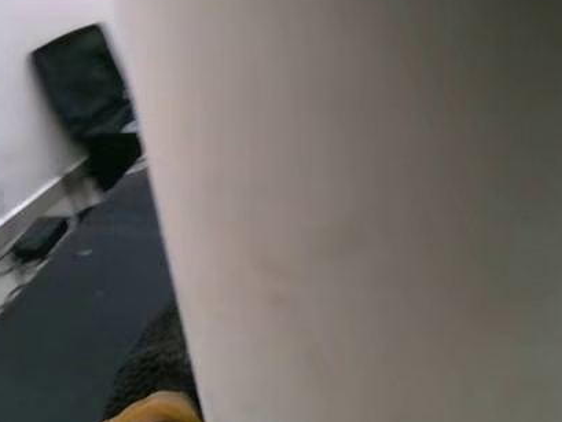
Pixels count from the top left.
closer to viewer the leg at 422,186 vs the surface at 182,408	The leg at 422,186
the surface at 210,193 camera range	1.9 in
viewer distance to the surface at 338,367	2.1 in
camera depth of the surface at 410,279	1.8 in
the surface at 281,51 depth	1.6 in
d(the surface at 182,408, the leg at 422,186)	1.7 in
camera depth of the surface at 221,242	2.0 in
